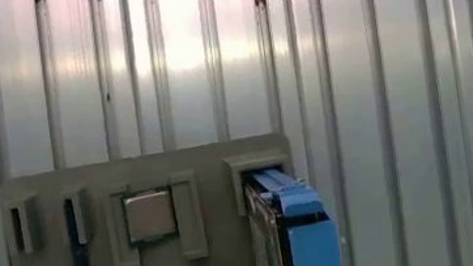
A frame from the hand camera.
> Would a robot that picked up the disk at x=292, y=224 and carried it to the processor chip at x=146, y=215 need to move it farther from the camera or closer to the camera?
Farther
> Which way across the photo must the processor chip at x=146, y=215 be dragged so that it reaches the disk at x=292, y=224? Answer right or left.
Right
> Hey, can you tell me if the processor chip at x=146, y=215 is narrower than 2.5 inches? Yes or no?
Yes
